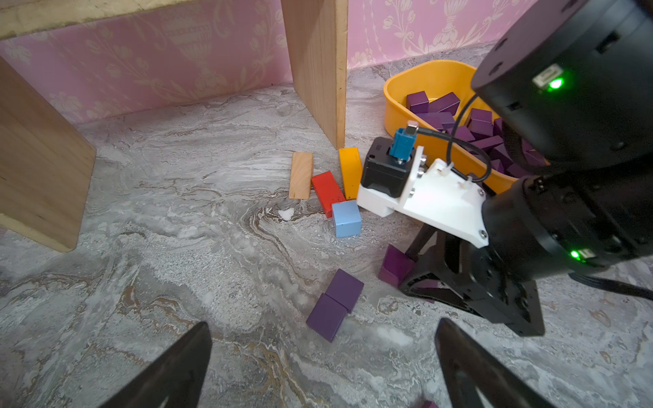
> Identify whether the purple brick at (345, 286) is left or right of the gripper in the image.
right
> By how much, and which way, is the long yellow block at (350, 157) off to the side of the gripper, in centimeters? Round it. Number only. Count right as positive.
4
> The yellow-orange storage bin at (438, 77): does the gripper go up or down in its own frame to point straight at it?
up
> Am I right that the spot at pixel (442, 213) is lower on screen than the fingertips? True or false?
False
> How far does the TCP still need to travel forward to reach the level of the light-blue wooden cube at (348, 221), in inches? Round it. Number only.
6
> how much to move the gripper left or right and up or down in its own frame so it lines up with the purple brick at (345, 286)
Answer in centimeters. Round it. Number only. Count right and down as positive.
2, 9
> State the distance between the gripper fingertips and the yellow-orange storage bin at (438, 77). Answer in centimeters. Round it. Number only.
44
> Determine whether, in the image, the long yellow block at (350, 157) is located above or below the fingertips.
Above
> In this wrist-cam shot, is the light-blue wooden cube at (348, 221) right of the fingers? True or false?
True
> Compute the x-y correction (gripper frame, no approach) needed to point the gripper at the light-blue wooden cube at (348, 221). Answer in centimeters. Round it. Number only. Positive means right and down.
3, 5
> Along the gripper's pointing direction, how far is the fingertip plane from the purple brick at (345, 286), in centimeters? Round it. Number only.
11
